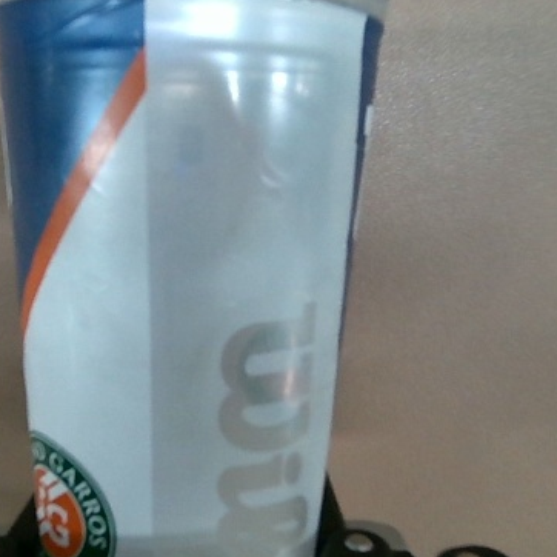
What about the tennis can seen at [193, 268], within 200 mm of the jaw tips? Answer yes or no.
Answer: Yes
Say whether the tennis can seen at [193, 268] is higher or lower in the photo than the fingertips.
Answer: Higher
